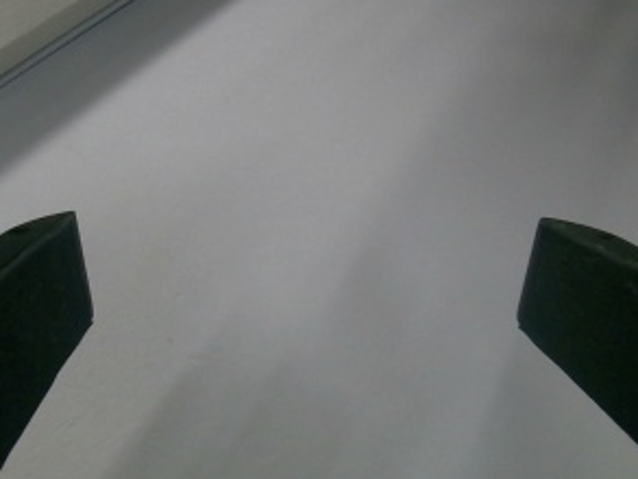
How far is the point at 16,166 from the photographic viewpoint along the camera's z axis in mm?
169

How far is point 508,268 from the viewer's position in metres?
0.164

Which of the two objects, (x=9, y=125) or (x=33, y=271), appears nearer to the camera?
(x=33, y=271)

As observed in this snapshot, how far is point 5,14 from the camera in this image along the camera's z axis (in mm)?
197

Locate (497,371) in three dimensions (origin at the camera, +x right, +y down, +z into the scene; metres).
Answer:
(0.052, 0.039, 0.143)

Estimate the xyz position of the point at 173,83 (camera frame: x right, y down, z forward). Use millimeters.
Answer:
(-64, -68, 202)

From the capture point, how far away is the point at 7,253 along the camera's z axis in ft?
0.235

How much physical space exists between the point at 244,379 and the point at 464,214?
0.098m

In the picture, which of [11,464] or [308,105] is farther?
[308,105]

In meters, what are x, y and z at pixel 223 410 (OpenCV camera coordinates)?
(-0.027, 0.047, 0.128)

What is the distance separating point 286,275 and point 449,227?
0.061 meters

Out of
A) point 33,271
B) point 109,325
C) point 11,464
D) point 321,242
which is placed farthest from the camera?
point 321,242

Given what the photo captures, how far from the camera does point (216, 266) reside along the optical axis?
154 millimetres

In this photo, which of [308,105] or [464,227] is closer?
[464,227]

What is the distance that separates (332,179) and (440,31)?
0.111 meters

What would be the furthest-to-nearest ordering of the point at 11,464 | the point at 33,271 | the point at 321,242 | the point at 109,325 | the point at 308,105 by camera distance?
the point at 308,105, the point at 321,242, the point at 109,325, the point at 11,464, the point at 33,271

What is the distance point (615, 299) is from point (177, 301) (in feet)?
0.375

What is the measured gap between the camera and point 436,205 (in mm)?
176

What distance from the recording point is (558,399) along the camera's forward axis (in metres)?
0.140

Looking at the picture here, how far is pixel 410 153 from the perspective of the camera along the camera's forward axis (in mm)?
190

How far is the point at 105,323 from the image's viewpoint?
5.47 inches

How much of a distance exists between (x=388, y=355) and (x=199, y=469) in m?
0.062

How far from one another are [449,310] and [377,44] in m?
0.137
